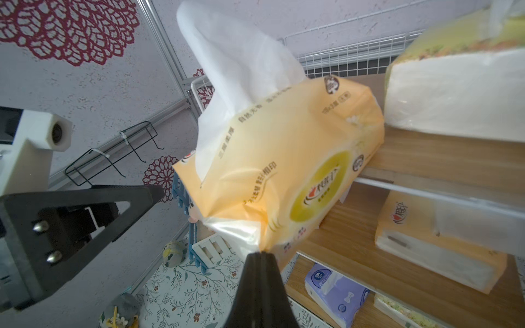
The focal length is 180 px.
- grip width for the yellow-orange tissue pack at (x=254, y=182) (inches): 3.2
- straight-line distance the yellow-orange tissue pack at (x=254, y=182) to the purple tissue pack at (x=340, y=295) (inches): 15.8
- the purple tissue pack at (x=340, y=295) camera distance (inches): 14.6
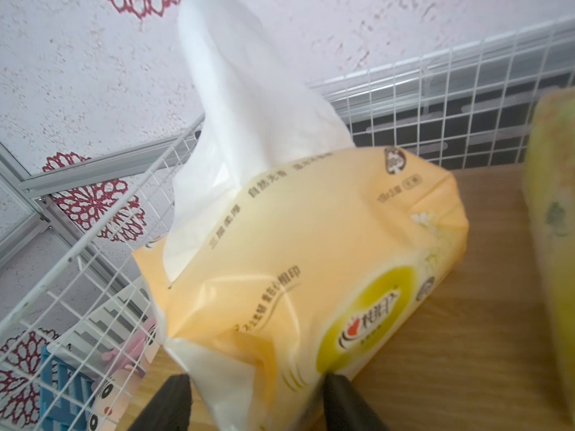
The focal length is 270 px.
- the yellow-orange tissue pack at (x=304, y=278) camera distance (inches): 3.3
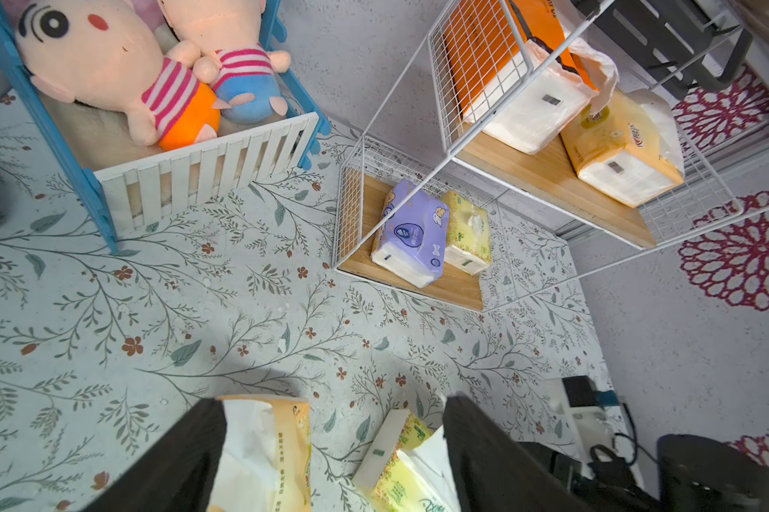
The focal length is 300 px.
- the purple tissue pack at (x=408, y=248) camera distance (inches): 17.0
